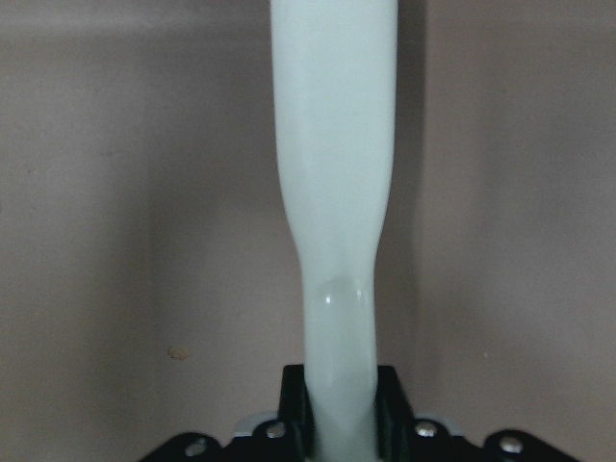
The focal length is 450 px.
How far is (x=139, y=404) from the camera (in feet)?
0.74

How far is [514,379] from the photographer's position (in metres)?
0.22

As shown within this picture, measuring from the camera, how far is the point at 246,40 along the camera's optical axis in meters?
0.19

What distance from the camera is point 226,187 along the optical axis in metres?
0.20

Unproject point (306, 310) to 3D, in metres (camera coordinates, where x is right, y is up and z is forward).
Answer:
(-0.001, -0.025, 0.146)

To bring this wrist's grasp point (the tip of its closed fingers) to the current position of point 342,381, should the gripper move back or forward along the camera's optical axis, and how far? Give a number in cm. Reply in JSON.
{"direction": "back", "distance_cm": 2.2}

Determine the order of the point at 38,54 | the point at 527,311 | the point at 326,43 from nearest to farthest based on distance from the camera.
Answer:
the point at 326,43 → the point at 38,54 → the point at 527,311

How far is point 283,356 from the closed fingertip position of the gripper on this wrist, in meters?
0.07

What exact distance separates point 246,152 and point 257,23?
0.06m

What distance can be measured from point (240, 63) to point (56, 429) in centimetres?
20.3

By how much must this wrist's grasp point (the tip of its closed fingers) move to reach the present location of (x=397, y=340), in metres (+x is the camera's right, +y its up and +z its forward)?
(0.030, 0.005, 0.059)

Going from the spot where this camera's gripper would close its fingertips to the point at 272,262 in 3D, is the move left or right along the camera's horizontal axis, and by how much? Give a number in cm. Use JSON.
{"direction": "left", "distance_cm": 3.0}

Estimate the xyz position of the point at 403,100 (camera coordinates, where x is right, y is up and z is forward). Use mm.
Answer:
(41, 59, 199)

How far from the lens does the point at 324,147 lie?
0.14m

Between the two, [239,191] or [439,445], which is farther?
[239,191]

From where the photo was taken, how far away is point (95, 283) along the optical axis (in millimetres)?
212

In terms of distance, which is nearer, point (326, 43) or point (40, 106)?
point (326, 43)

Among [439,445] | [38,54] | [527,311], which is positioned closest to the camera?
[439,445]

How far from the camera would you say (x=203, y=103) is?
0.20m

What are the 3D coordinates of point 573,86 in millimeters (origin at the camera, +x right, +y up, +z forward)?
(117, 65, 198)

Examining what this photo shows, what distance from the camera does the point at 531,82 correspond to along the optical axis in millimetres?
198

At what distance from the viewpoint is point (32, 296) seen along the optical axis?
0.700 feet

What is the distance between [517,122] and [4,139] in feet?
0.76

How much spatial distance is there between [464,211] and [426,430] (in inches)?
4.76

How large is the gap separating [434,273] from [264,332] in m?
0.09
